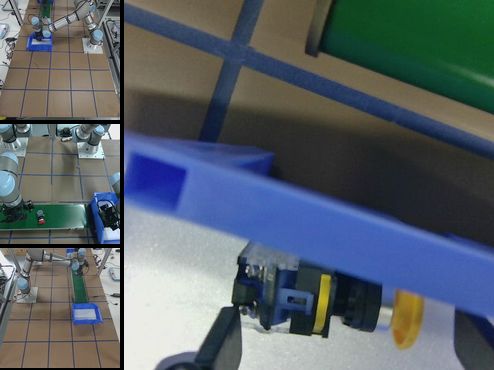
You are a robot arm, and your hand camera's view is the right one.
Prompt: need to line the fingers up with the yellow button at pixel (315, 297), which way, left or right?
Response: left

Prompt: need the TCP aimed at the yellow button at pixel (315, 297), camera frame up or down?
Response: up

